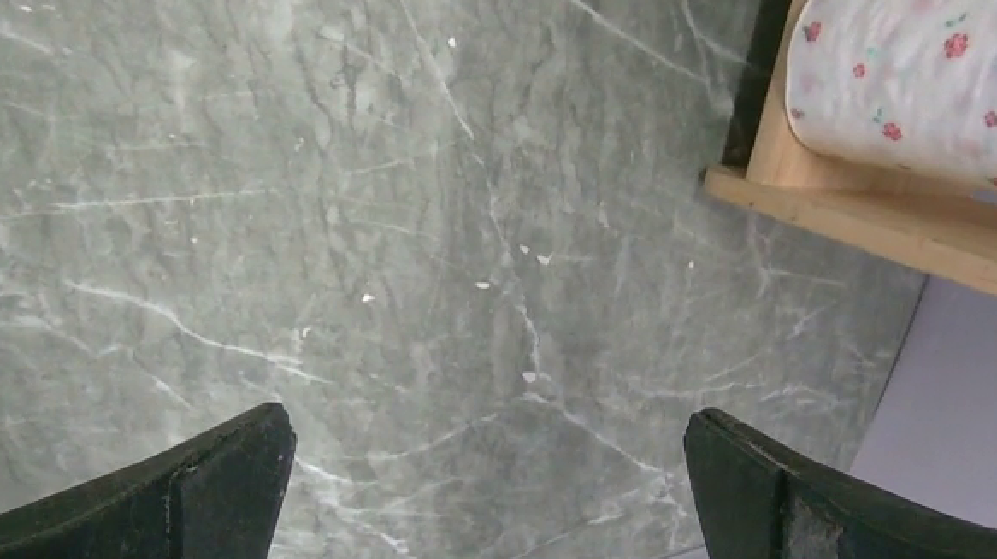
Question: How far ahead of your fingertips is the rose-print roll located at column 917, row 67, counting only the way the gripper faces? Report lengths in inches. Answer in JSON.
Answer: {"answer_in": 7.1}

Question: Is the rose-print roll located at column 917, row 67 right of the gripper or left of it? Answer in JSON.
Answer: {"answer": "right"}

